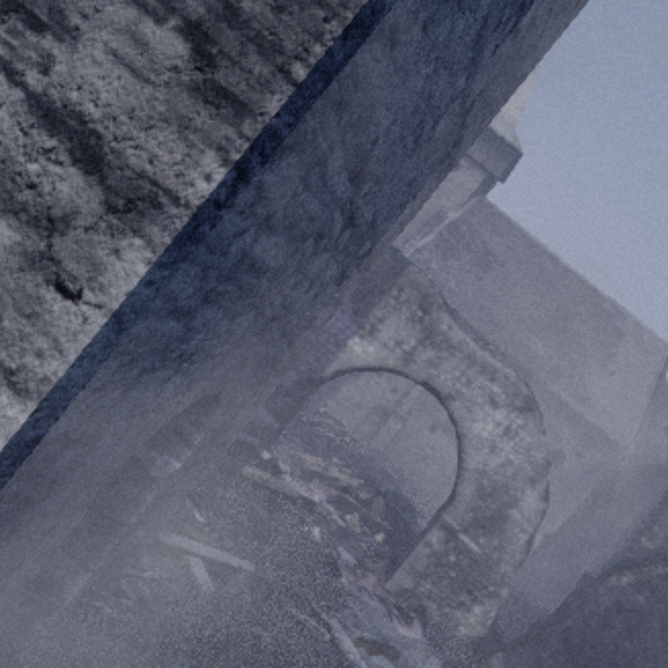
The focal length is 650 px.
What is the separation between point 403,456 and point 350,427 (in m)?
2.65

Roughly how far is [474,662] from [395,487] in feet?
32.9

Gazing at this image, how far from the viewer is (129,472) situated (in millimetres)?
3937

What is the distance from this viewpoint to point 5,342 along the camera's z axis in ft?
5.65

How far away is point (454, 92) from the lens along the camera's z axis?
330 centimetres

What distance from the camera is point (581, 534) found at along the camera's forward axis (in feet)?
64.9

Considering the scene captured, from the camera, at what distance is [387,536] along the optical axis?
12.3m

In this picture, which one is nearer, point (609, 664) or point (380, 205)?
point (380, 205)

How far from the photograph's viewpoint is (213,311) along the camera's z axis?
7.89 ft

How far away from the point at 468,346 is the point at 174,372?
8.15 meters

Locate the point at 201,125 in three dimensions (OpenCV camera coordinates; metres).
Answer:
(-0.33, -0.52, 1.72)

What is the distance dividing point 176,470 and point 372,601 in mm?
6188

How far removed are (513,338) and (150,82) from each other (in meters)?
28.2

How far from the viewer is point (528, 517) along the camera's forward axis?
9.61m

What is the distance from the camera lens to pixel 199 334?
2444mm

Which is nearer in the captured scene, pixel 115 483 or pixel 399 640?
pixel 115 483

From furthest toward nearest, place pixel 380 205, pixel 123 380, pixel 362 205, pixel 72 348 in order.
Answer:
1. pixel 380 205
2. pixel 362 205
3. pixel 123 380
4. pixel 72 348

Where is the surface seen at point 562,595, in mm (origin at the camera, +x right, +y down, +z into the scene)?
(7094, 8109, 19218)

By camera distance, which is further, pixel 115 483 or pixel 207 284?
pixel 115 483

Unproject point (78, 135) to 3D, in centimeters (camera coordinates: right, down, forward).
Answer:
(-64, -49, 175)

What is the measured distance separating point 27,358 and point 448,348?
889 centimetres

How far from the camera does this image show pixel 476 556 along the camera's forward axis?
963 cm

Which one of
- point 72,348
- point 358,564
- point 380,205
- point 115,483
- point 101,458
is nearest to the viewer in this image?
point 72,348
